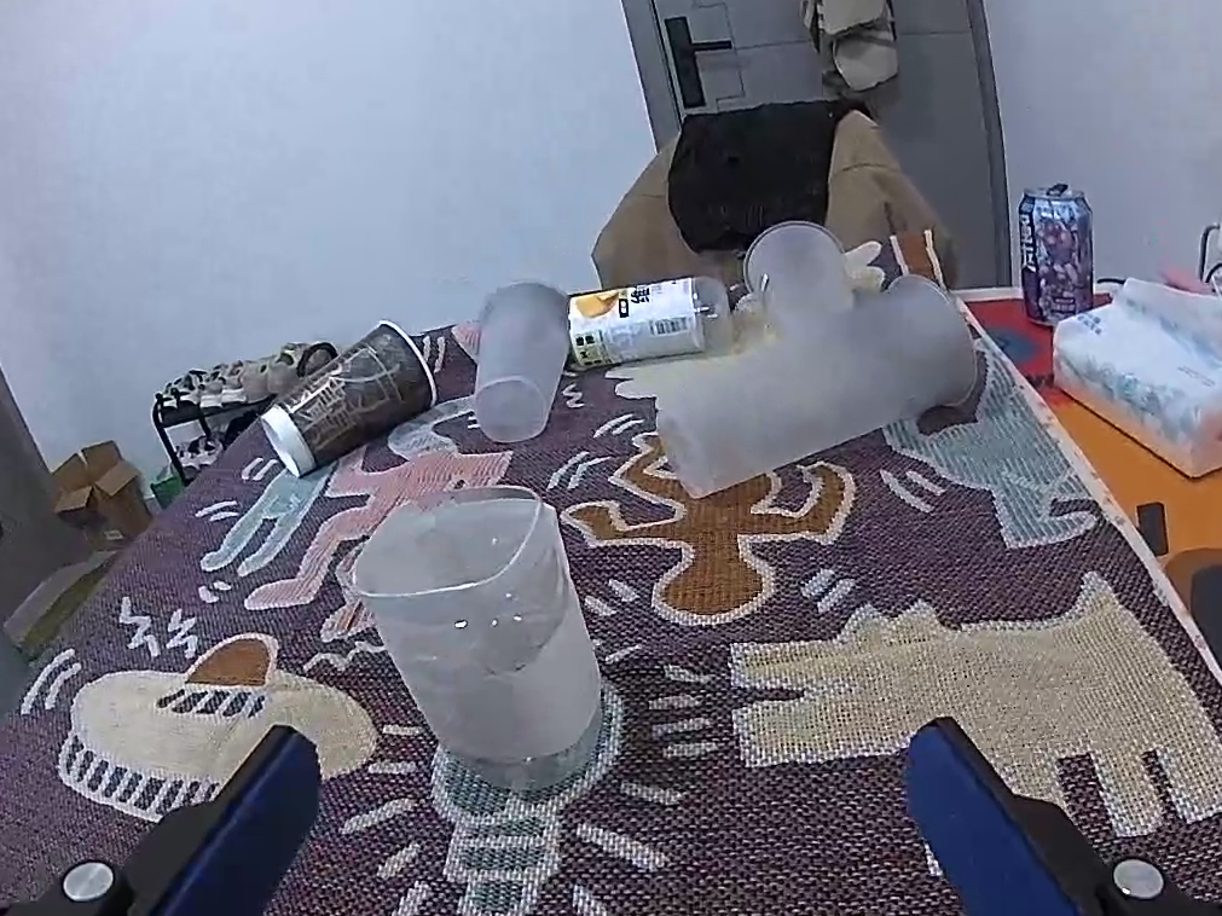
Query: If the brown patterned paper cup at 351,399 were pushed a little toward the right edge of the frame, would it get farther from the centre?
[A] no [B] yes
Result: A
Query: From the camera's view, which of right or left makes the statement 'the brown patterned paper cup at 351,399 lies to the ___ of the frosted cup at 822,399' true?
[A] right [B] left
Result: B
